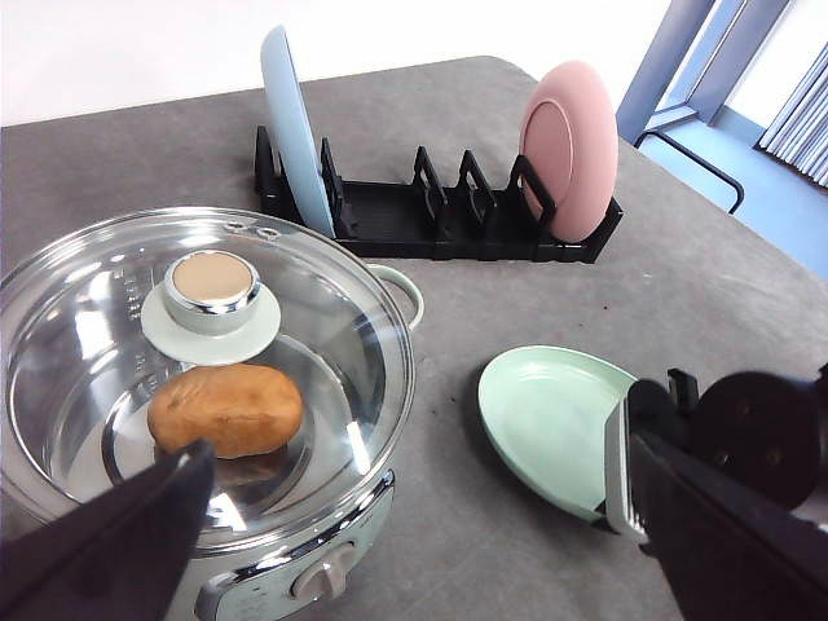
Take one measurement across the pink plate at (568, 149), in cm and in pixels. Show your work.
Real size ≈ 19.6 cm
Edges: (568, 61), (568, 242)
Size in pixels = 242 − 61 = 181 px
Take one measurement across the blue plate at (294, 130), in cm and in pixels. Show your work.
Real size ≈ 3.5 cm
Edges: (272, 140), (311, 130)
Size in pixels = √((311 − 272)² + (140 − 130)²) = 40 px
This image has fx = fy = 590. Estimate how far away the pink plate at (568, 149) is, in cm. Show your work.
Depth = focal length × real size / size in pixels = 590 × 19.6 / 181 = 63.9 cm
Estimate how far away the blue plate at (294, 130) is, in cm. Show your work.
Depth = focal length × real size / size in pixels = 590 × 3.5 / 40 = 51.6 cm
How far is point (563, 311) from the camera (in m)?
0.664
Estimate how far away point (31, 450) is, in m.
0.304
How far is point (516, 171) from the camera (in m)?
0.734
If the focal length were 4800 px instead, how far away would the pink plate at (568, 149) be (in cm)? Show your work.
Depth = focal length × real size / size in pixels = 4800 × 19.6 / 181 = 519.8 cm
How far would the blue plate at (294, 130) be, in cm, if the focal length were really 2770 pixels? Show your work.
Depth = focal length × real size / size in pixels = 2770 × 3.5 / 40 = 242.4 cm
